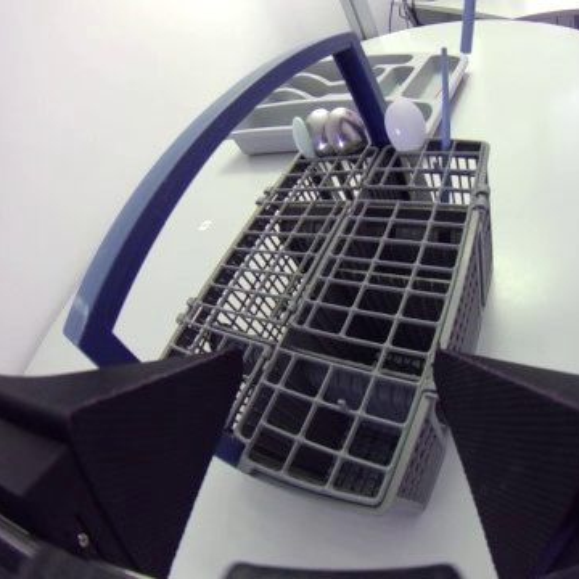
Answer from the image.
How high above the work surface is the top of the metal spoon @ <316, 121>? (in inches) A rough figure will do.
It reaches 6 inches.
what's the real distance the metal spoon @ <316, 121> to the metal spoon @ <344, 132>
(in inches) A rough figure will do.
The distance is about 1 inch.
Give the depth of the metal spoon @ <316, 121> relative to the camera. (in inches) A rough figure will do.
I'd estimate 10 inches.
